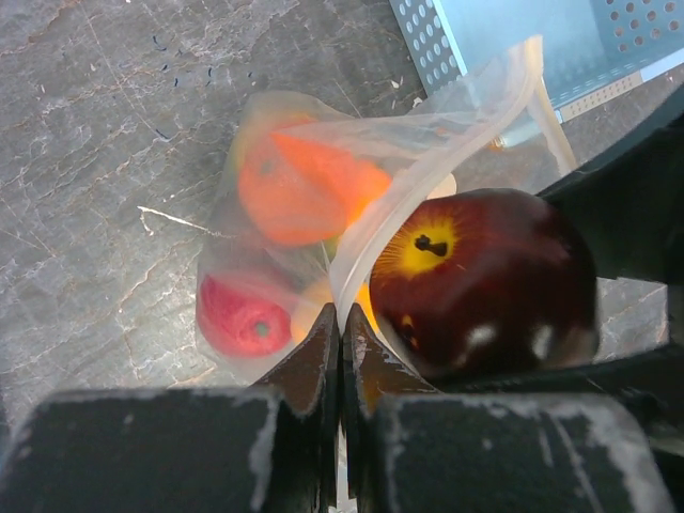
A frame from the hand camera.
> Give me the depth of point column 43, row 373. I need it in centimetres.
Approx. 33.3cm
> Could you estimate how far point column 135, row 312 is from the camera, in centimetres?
Approx. 34.3cm
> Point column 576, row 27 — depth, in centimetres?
Approx. 39.7cm
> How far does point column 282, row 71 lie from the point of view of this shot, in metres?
Approx. 0.346m
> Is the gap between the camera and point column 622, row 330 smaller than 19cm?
No
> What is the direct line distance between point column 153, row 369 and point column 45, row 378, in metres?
Approx. 0.082m
